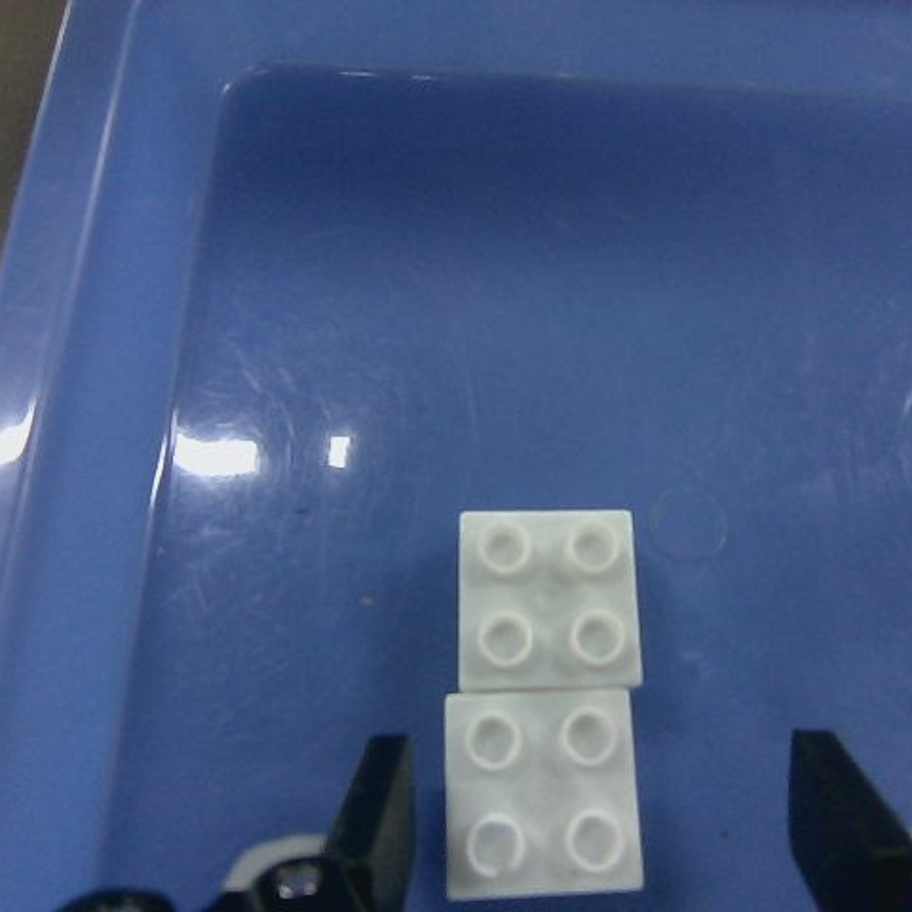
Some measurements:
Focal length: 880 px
I want to know the distance between the gripper fingertips and the block at pixel 540,764.
A. 13.6 cm
B. 3.7 cm
C. 2.0 cm
D. 7.1 cm

C.

